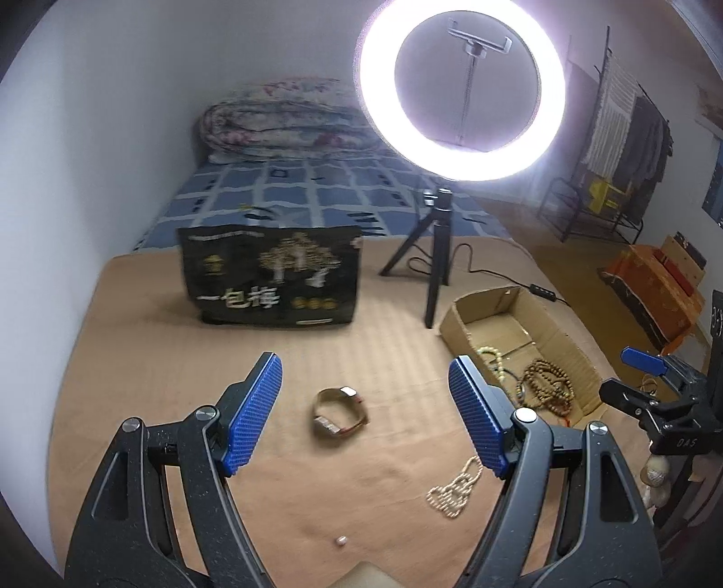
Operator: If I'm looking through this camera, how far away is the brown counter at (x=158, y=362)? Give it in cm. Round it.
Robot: about 30 centimetres
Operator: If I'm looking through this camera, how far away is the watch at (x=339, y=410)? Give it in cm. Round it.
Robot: about 30 centimetres
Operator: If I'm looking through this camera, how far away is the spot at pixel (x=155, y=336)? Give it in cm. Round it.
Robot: about 32 centimetres
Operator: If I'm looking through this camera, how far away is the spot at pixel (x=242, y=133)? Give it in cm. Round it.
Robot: about 84 centimetres
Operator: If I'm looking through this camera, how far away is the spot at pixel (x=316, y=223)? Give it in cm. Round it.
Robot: about 62 centimetres
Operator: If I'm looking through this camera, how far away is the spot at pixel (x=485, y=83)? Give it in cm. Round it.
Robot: about 24 centimetres
